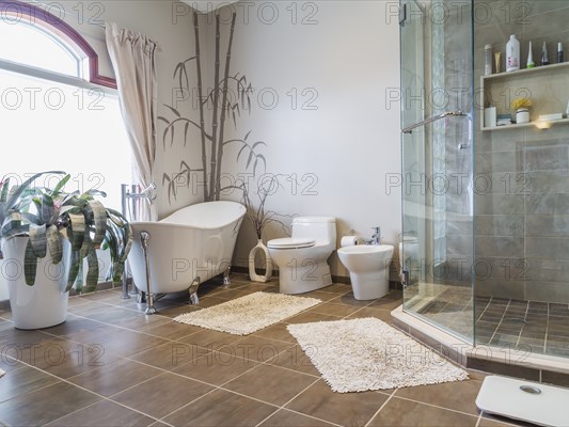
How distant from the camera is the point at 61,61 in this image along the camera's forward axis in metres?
3.63

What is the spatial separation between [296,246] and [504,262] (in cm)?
163

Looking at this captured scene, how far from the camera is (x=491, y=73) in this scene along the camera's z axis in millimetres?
3250

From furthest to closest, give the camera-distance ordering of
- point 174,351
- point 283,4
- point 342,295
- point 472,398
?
point 283,4 → point 342,295 → point 174,351 → point 472,398

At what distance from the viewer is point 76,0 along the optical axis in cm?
356

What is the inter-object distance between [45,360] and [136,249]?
1056 mm

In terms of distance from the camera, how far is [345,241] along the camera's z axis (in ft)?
12.1

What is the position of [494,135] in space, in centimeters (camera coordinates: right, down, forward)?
(162, -61, 327)

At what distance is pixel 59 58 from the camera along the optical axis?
11.8 feet

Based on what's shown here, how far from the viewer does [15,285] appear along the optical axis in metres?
2.71

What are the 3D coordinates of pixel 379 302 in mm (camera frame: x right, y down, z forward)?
(734, 689, 3253)

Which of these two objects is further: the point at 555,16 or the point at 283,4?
the point at 283,4

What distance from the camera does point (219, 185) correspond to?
4799 mm

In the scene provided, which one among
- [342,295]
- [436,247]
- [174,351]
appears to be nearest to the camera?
[174,351]

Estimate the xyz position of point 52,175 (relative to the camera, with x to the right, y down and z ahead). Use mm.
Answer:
(-1960, -321, 3506)

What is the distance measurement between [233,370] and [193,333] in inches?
25.9

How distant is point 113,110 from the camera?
398 centimetres

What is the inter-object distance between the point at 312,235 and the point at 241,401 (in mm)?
2273

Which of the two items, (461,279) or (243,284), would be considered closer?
(461,279)

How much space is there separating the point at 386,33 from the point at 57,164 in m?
3.04

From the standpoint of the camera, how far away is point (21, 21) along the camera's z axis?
328 cm

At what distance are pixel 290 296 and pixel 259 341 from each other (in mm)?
1071

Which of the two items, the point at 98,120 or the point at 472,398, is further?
the point at 98,120
